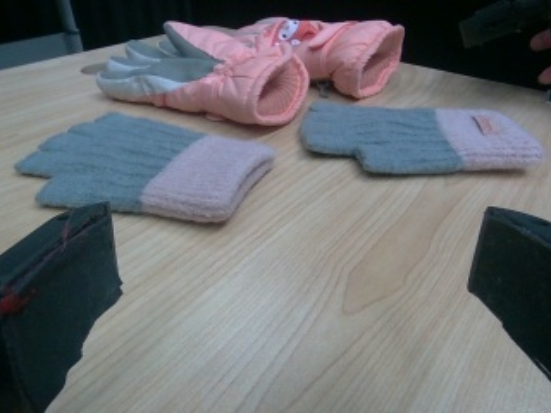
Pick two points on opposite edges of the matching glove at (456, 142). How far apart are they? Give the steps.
Physical size ≈ 15.3 cm
Opposite edges: (301, 135), (540, 147)
Size in the image = sqrt((540 - 301)^2 + (147 - 135)^2) = 239 px
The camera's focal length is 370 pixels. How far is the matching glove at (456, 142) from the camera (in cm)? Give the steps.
Distance from the camera = focal length * physical size / size in the image = 370 * 15.3 / 239 = 23.7 cm
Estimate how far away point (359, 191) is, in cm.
22.9
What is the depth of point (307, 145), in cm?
26.3
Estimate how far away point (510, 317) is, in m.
0.080
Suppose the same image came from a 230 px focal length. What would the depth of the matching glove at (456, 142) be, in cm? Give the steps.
Distance from the camera = focal length * physical size / size in the image = 230 * 15.3 / 239 = 14.7 cm
